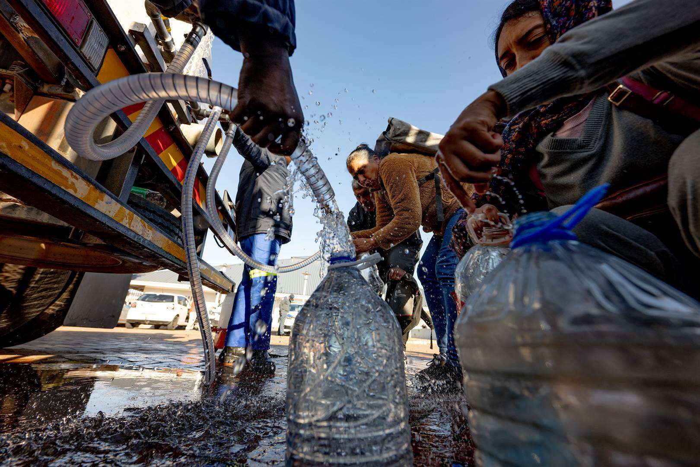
The black boot seen at (440, 376) appears at a camera distance of 2.002 m.
The camera's distance to point (586, 377) comes out to 0.730 m.
The camera sees point (659, 320) at a depth of 0.730 m.
